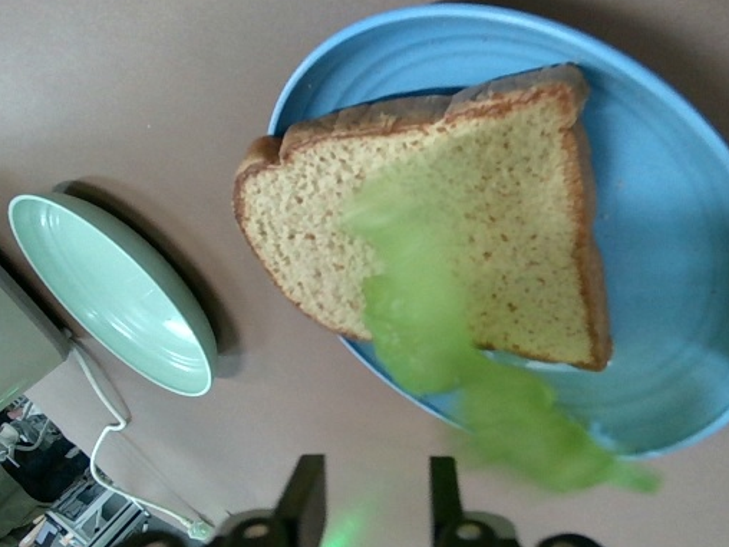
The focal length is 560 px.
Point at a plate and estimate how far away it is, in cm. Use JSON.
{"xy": [106, 274], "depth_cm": 45.3}
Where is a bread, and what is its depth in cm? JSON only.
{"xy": [495, 150], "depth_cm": 16.6}
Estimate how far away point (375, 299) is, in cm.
22.6
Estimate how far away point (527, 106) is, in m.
0.157
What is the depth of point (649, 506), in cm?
29.2
